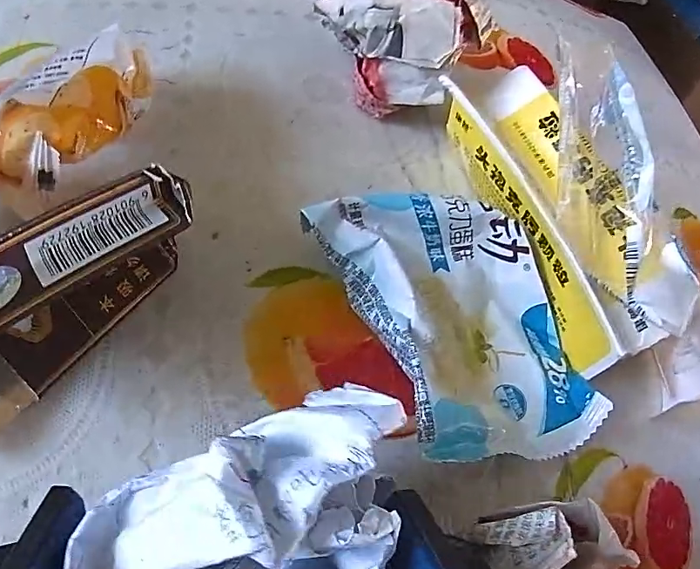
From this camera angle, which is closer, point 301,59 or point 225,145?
point 225,145

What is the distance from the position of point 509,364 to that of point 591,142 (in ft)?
0.250

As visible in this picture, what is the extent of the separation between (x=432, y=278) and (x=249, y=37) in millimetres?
147

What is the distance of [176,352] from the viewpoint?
15.2 cm

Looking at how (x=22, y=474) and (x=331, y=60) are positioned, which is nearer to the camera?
(x=22, y=474)

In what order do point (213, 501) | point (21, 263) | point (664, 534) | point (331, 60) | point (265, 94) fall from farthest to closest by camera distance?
point (331, 60), point (265, 94), point (664, 534), point (21, 263), point (213, 501)

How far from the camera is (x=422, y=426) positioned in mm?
134

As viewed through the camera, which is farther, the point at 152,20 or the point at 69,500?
the point at 152,20

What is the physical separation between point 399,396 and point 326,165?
0.092 m

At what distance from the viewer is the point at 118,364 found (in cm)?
14.5

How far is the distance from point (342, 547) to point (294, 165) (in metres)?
0.146

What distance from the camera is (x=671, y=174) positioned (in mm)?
279

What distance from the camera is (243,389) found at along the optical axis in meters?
0.152

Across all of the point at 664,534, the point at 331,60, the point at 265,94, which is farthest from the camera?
the point at 331,60

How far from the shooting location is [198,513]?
8.0 centimetres

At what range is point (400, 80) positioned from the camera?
20.1cm

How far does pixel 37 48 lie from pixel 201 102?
0.299 ft

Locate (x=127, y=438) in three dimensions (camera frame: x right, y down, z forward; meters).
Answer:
(-0.062, 0.043, 0.136)

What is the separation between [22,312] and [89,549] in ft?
0.191

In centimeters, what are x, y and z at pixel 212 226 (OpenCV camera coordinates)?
(-4.6, -2.0, 17.7)

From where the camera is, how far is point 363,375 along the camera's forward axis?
164 millimetres

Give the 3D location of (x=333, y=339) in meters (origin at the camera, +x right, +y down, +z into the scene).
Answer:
(-0.005, 0.017, 0.167)

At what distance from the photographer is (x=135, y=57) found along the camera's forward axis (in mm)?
169
